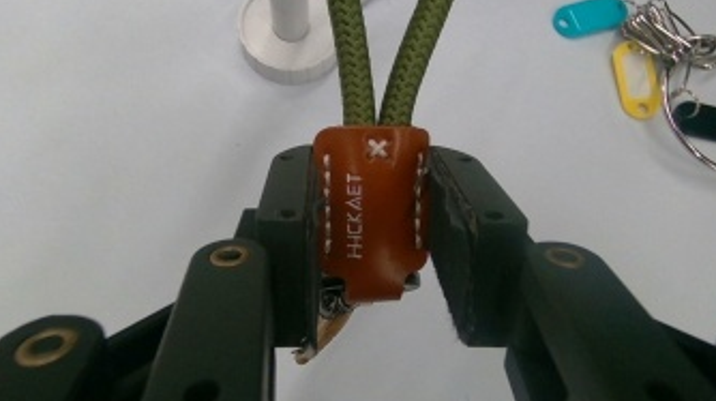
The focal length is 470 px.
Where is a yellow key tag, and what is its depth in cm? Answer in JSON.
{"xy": [635, 67], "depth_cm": 27.6}
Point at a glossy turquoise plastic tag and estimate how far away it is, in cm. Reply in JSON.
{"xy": [597, 16], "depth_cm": 28.2}
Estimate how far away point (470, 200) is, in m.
0.085
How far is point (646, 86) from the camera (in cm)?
27.5
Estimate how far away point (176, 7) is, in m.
0.268
